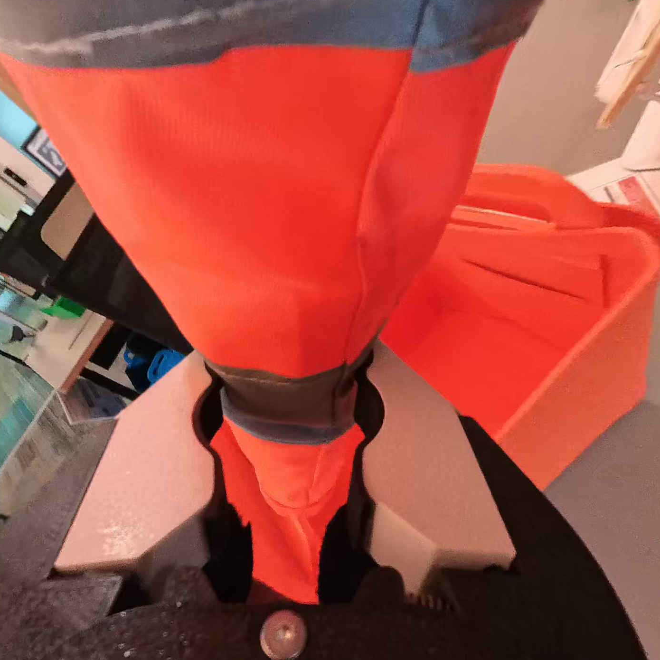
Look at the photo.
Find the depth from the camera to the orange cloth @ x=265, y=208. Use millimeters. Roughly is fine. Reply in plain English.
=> The picture puts the orange cloth @ x=265, y=208 at a depth of 64mm.
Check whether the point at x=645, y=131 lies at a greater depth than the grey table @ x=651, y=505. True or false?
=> True
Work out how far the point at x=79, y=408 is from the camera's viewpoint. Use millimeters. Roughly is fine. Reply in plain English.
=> The distance from the camera to the point at x=79, y=408 comes out to 1823mm.
